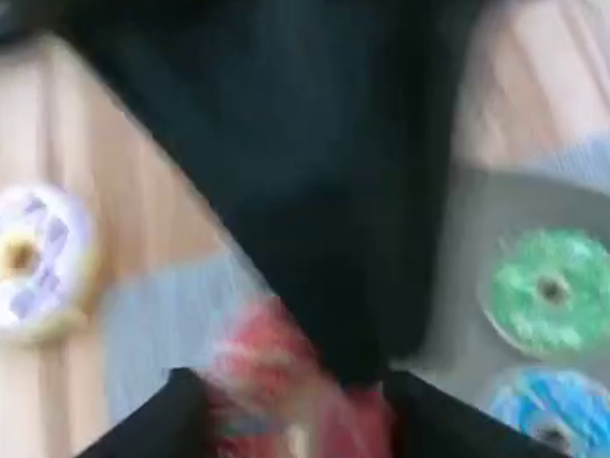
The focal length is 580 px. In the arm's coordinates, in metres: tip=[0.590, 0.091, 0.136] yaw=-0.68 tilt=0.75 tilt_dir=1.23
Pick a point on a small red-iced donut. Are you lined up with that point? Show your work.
Small red-iced donut: at (289, 448)
Where the gripper would land, going straight down: (294, 390)
Error right in the image ≈ 0.001 m
Error up in the image ≈ -0.011 m
Image right, in the arm's axes = (cos(yaw), sin(yaw)) = (cos(-0.68), sin(-0.68)) = (0.778, -0.629)
Image up, in the arm's axes = (-sin(yaw), cos(yaw)) = (0.629, 0.778)
Move = error right × image right + error up × image up = 0.001 × (0.778, -0.629) + (-0.011) × (0.629, 0.778) = (-0.006, -0.009) m
Goal = tip + move = (0.590, 0.091) + (-0.006, -0.009) = (0.584, 0.082) m
Length of the move = √((-0.006)² + (-0.009)²) = 0.011 m
Lined up (within 0.02 m)? 0.011 < 0.02, so yes
